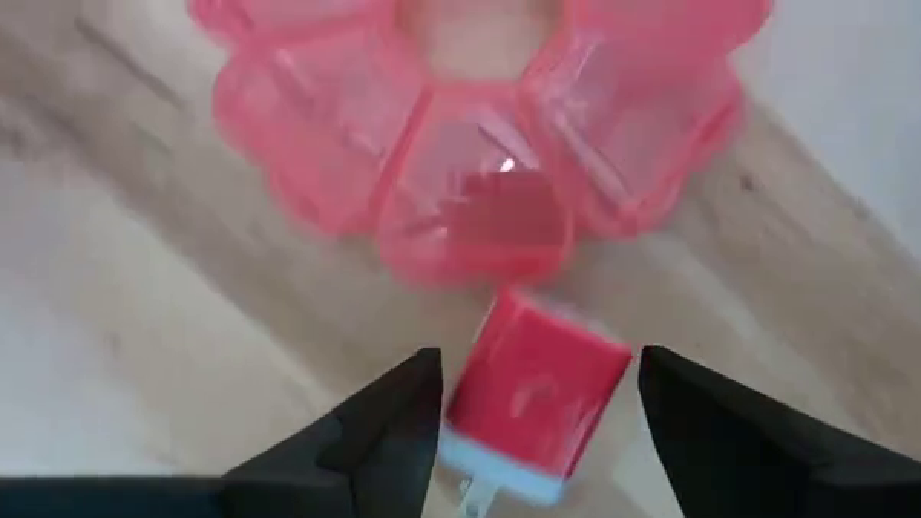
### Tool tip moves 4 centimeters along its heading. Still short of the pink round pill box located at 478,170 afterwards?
No.

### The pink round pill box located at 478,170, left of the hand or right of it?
Left.

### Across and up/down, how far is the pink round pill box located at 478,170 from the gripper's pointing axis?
Left: 1.4 centimeters, up: 3.9 centimeters.

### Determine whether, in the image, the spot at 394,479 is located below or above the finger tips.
Below.

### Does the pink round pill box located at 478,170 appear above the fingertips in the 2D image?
Yes.

